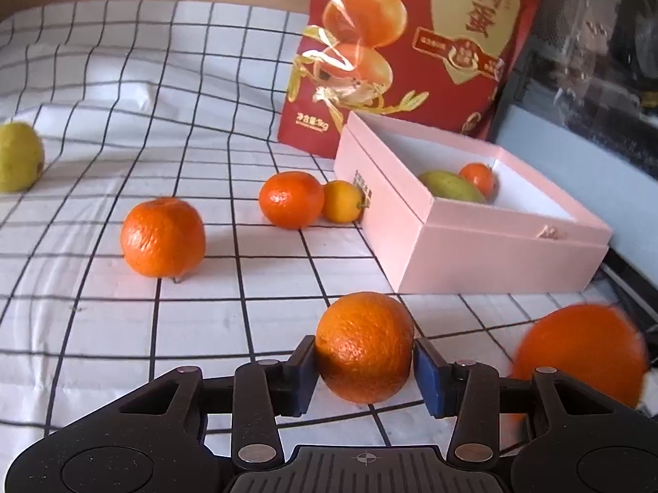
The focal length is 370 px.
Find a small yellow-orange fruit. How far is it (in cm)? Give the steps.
Location: (343, 200)
Opposite edges: (342, 224), (345, 181)
Span in the image = √((345 − 342)² + (224 − 181)²) = 43 px
Actual span ≈ 3.3 cm
Depth = focal length × actual span ÷ span in the image = 370 × 3.3 ÷ 43 = 28.4 cm
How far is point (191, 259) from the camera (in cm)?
17.4
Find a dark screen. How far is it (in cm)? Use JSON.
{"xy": [634, 96], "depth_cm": 30.3}
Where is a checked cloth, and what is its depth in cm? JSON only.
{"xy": [94, 327], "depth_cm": 13.9}
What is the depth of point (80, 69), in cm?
26.8
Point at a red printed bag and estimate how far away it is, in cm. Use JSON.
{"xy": [413, 32], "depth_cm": 33.3}
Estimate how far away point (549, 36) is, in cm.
39.1
